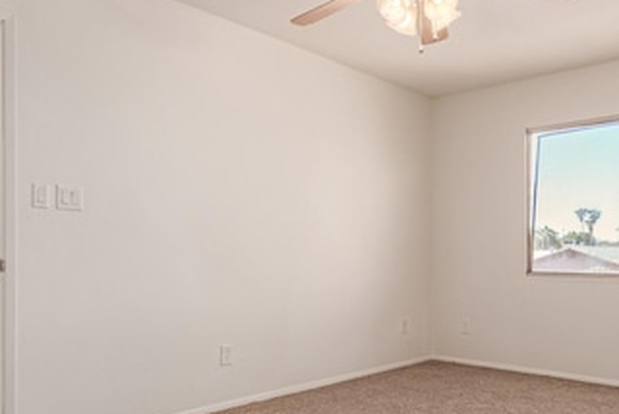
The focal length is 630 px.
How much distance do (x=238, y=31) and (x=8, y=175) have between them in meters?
1.75

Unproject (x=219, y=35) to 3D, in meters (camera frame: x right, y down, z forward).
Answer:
(-0.55, -1.05, 3.97)

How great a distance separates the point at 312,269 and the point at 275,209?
56 cm

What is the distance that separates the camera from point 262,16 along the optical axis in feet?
12.9

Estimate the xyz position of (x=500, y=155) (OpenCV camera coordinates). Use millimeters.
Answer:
(1615, -426, 5249)

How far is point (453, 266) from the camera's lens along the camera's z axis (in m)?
5.49

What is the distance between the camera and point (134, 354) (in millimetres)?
3401

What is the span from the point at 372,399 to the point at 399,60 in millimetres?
2476

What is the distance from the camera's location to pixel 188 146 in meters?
3.76

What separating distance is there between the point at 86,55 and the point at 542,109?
3.46 m

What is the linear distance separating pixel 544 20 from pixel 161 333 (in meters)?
2.96

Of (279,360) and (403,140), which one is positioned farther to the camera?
(403,140)

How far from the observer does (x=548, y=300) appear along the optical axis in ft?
15.9

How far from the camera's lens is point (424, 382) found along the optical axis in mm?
4597

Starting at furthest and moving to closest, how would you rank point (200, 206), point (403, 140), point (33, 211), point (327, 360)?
point (403, 140)
point (327, 360)
point (200, 206)
point (33, 211)

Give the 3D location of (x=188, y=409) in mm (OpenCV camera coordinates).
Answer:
(-705, 1192, 3640)

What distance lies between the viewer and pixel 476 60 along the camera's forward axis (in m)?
4.68

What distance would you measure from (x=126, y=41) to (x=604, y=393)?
149 inches

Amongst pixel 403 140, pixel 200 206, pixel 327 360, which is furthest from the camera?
pixel 403 140

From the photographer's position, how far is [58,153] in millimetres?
3175

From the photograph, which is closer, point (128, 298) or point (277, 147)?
point (128, 298)

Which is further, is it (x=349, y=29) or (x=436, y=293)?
(x=436, y=293)

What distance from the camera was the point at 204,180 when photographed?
12.6ft
